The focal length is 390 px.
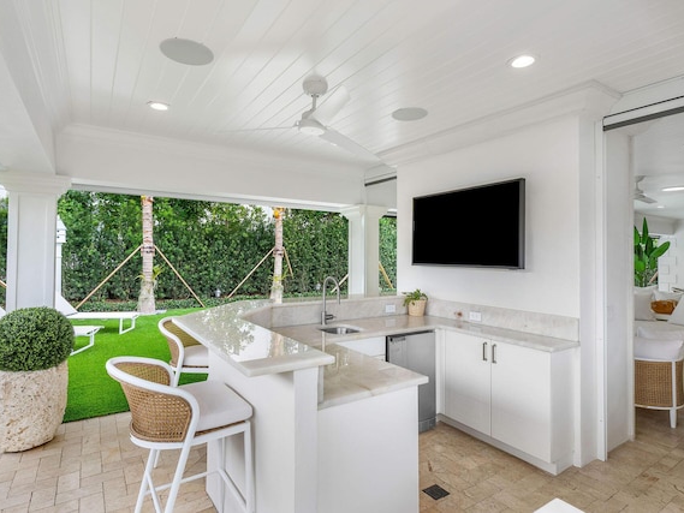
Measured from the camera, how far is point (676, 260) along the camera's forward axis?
10395mm

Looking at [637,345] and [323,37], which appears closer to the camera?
[323,37]

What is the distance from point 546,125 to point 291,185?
2869 millimetres

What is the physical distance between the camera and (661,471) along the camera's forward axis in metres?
2.59

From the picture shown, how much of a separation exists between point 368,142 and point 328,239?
629 centimetres

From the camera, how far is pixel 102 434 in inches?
123

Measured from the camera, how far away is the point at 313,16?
6.07 ft

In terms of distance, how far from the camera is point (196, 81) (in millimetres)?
2615

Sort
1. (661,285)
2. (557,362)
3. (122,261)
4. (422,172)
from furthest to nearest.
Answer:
(661,285) > (122,261) > (422,172) > (557,362)

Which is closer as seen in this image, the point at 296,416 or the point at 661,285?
the point at 296,416

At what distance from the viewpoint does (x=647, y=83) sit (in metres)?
2.51

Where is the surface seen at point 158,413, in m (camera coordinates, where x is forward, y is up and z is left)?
(1.55, -0.63, 0.73)

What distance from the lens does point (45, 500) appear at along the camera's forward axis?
2.27 meters

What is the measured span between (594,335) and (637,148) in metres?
2.44

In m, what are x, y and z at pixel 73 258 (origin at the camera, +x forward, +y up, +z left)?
(8.07, -0.05, 5.55)

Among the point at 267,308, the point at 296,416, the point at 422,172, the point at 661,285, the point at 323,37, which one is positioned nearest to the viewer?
the point at 296,416

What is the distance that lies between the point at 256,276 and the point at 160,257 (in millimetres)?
2215

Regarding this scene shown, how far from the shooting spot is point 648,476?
2.53 meters

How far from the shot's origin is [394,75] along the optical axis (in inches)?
97.4

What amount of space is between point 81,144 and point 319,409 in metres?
3.54

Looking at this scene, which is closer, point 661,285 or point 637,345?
point 637,345

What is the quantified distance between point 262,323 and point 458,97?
7.36 ft

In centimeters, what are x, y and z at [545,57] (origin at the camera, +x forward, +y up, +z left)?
(221, 112, -114)
